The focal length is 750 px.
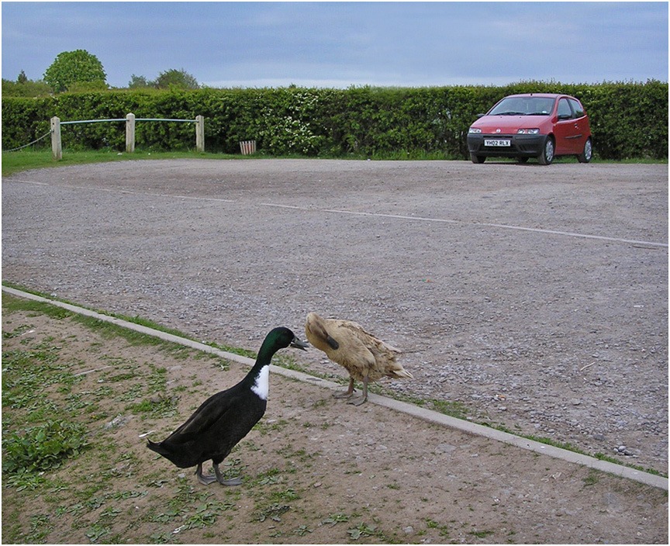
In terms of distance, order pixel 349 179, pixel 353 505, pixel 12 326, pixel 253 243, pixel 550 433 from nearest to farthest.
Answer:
pixel 353 505
pixel 550 433
pixel 12 326
pixel 253 243
pixel 349 179

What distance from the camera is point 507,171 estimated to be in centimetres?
1728

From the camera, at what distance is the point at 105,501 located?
3986 mm

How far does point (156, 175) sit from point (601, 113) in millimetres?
12407

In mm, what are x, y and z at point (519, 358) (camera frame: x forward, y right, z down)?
(5695, 1413, 655)

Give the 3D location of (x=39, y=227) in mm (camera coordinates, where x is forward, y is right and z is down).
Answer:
(12102, -4803, -736)

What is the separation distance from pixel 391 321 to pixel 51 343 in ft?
9.69

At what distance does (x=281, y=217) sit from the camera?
12.2 meters

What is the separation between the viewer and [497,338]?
6152 millimetres

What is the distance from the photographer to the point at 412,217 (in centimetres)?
1178

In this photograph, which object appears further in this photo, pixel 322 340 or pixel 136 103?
pixel 136 103

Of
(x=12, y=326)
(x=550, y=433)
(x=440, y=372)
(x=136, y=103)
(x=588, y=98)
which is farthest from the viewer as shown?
(x=136, y=103)

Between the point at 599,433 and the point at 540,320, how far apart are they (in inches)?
87.2

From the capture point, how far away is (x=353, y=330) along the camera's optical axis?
4.90 metres

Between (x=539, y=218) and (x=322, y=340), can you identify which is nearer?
(x=322, y=340)

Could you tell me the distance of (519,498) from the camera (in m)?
3.66

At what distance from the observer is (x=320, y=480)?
3.96 m

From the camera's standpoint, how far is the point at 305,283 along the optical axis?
8023 mm

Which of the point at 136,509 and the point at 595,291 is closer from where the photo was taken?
the point at 136,509

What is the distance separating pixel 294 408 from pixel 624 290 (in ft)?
13.4

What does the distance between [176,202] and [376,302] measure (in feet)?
25.6

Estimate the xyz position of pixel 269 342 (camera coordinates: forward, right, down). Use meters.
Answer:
(3.99, -0.35, 0.37)

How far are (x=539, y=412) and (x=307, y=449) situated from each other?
1532 millimetres
